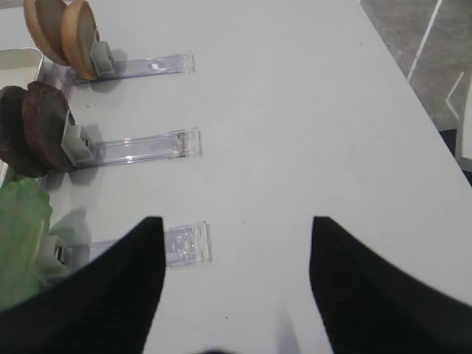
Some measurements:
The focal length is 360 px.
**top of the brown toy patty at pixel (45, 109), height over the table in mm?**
97

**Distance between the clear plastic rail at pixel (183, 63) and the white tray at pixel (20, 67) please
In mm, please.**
229

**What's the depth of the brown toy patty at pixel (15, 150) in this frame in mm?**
339

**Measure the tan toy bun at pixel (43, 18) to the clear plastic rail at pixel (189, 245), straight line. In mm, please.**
312

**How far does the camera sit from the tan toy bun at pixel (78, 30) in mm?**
422

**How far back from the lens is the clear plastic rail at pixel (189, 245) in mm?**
343

